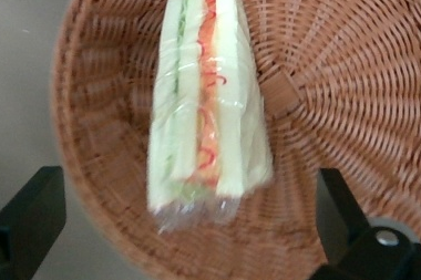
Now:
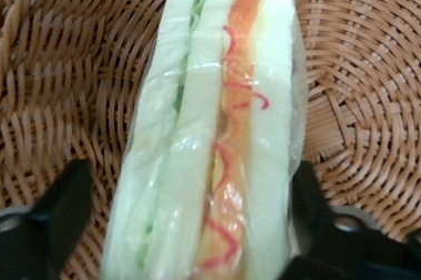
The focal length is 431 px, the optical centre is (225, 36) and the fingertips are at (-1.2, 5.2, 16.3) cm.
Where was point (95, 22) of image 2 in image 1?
[120, 50]
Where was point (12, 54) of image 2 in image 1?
[74, 80]
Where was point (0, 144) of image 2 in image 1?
[77, 138]
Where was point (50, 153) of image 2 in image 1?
[108, 141]
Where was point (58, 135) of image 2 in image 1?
[110, 129]
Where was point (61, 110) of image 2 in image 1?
[109, 112]
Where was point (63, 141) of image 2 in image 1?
[115, 132]
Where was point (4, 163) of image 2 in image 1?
[82, 150]
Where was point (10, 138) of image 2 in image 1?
[82, 134]
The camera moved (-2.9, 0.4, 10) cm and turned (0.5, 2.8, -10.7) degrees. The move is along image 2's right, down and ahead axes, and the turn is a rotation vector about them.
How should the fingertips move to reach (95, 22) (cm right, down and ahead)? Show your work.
Match in image 1: (120, 50)
Lens distortion: small
With the camera's turn undone = (120, 50) rotated by (-0.5, -2.8, 10.7) degrees = (96, 32)
Disparity in y = 32 − 22 = 10 px
Pixels from centre = 32 − 36 = -4 px
Depth = (focal length × move down − pixels from centre × move ahead) ÷ disparity = (431 × 0.4 − (-4) × 10) ÷ 10 = (172.4 − (-40)) ÷ 10 = 212.4 ÷ 10 = 21.2 cm
Right of the camera = (x − centre x) × depth ÷ focal length = (95 − 225) × 21.2 ÷ 431 = -6.4 cm
Down from the camera = (y − centre y) × depth ÷ focal length = (22 − 36) × 21.2 ÷ 431 = -0.7 cm
From the fingertips = (right, down, depth) − fingertips = (-6.4, -0.7, 21.2) − (-1.2, 5.2, 16.3) = (-5.2, -5.9, 4.9) cm
Between the fingers? no
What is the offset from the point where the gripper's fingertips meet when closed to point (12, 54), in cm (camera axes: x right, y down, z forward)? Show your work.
Match in image 1: (74, 80)
Lens distortion: small
With the camera's turn undone = (74, 80) rotated by (-0.5, -2.8, 10.7) degrees = (44, 53)
Disparity in x = 44 − 12 = 32 px
Pixels from centre = 44 − 225 = -181 px
Depth = (focal length × move right − pixels from centre × move ahead) ÷ disparity = (431 × (-2.9) − (-181) × 10) ÷ 32 = (-1249.9 − (-1810)) ÷ 32 = 560.1 ÷ 32 = 17.5 cm
Right of the camera = (x − centre x) × depth ÷ focal length = (12 − 225) × 17.5 ÷ 431 = -8.6 cm
Down from the camera = (y − centre y) × depth ÷ focal length = (54 − 36) × 17.5 ÷ 431 = 0.7 cm
From the fingertips = (right, down, depth) − fingertips = (-8.6, 0.7, 17.5) − (-1.2, 5.2, 16.3) = (-7.4, -4.5, 1.2) cm
Between the fingers? no
